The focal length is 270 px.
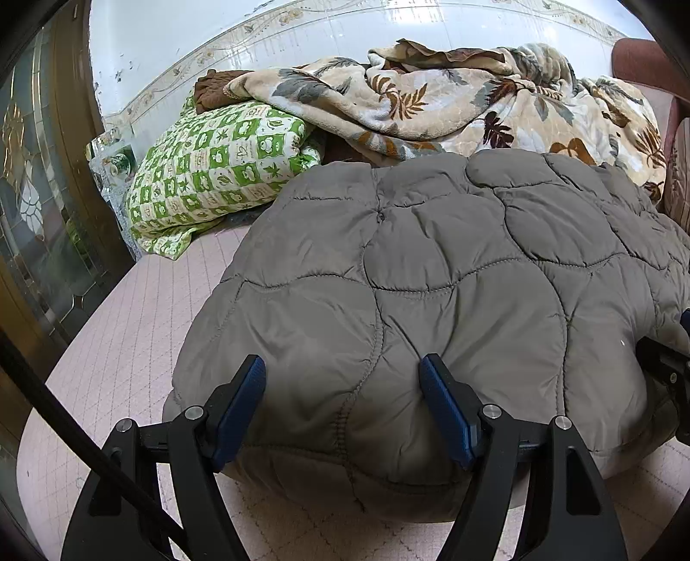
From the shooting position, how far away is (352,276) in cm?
15.2

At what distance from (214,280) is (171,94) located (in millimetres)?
779

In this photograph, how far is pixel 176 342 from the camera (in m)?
0.27

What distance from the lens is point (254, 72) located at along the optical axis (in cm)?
34.4

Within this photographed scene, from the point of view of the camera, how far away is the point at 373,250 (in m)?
0.16

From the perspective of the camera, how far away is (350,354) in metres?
0.12

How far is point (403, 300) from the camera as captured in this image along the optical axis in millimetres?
134

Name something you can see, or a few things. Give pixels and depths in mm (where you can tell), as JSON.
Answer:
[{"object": "grey quilted coat", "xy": [453, 281], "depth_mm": 129}, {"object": "glazed wooden door", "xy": [39, 216]}, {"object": "floral blanket", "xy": [453, 104], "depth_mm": 332}, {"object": "green checked pillow", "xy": [216, 168], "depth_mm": 363}]

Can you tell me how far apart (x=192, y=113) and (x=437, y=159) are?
2.045ft

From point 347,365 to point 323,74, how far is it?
1.852 feet

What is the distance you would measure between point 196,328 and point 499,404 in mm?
178

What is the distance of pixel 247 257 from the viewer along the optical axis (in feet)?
0.63

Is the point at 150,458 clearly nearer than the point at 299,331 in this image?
Yes

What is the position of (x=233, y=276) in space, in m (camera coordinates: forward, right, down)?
(0.185, -0.081, -0.009)

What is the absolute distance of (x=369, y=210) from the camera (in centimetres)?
19.6

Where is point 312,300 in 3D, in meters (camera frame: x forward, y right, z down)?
(0.145, -0.017, 0.007)

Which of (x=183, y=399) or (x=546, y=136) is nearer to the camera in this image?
(x=183, y=399)

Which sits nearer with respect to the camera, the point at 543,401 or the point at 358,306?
the point at 543,401
